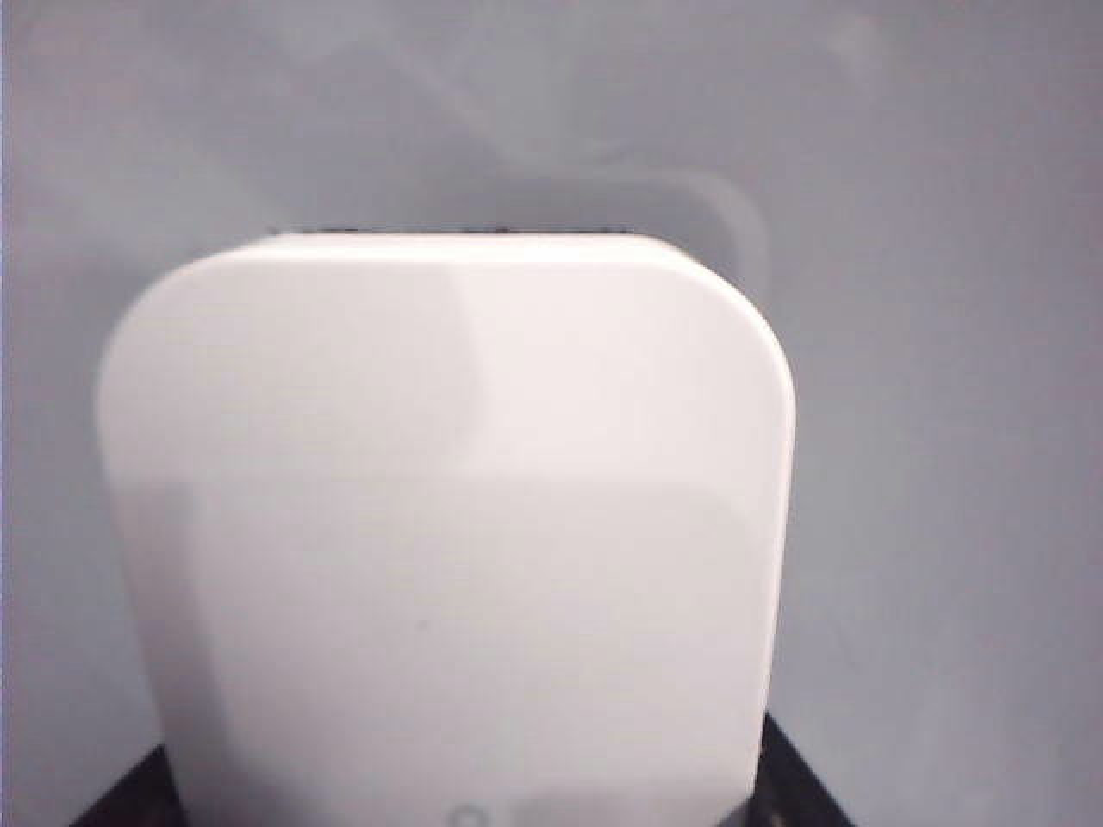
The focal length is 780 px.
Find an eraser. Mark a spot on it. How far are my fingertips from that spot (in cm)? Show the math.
Where the fingertips would meet: at (488, 716), depth ≈ 9.6 cm
Eraser: at (450, 517), depth ≈ 7.6 cm
Forward = object depth − fingertip depth = 7.6 − 9.6 = -2.0 cm
Right of the fingertips ≈ -0.2 cm
Down from the fingertips ≈ -2.7 cm
Straight-line distance = √(forward² + right² + down²) = √((-2.0)² + (-0.2)² + (-2.7)²) = 3.4 cm
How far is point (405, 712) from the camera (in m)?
0.083
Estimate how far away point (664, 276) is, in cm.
6.9
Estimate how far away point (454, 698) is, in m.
0.082
